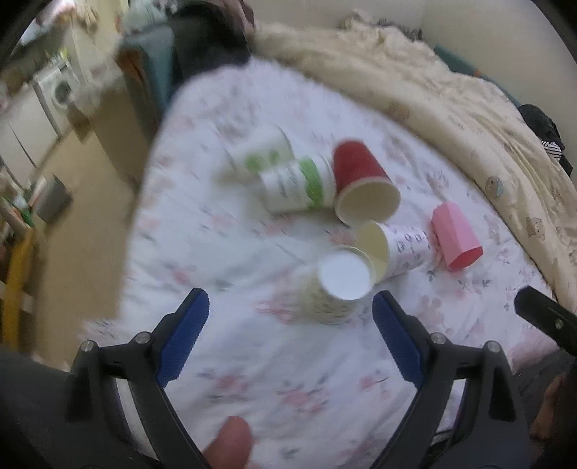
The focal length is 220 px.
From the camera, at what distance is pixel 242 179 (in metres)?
0.309

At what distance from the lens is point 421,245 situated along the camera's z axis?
0.229m

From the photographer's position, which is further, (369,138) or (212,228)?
(369,138)

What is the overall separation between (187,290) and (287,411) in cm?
17.5

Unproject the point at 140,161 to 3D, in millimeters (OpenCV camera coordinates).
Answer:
(-614, -288, 730)

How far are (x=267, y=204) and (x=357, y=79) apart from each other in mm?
476

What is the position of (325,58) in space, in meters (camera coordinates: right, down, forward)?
(0.109, -0.528, 0.521)

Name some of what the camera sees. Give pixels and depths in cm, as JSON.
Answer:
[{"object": "white printed cup", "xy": [396, 249], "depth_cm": 22.3}, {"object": "red cup", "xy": [362, 182], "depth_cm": 24.2}, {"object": "pink cup", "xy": [456, 236], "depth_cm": 25.3}]

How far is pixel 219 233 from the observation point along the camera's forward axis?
27.4 centimetres

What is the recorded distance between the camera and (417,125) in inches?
16.52

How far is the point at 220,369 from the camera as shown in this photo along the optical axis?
18.4cm

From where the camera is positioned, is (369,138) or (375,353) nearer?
(375,353)

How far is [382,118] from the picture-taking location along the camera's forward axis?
0.463 m

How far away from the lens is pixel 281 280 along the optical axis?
0.829 ft

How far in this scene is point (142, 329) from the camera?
182 mm

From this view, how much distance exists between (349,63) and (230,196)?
540mm

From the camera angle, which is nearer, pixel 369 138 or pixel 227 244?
pixel 227 244

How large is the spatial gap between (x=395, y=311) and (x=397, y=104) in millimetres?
531
